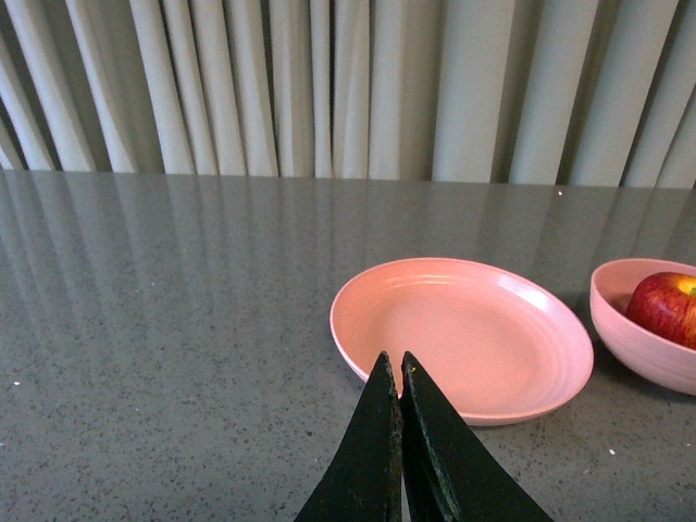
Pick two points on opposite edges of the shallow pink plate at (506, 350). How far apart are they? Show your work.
Actual size ≈ 19.0 cm
Opposite edges: (343, 287), (582, 386)
Size in pixels = √((582 - 343)² + (386 - 287)²) = 259 px
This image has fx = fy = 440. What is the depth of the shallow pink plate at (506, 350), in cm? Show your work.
Distance = focal length × actual size / size in pixels = 440 × 19.0 / 259 = 32.3 cm
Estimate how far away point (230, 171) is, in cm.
73.0
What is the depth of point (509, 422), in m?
0.259
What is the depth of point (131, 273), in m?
0.444
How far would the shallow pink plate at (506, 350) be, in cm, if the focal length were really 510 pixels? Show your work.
Distance = focal length × actual size / size in pixels = 510 × 19.0 / 259 = 37.4 cm
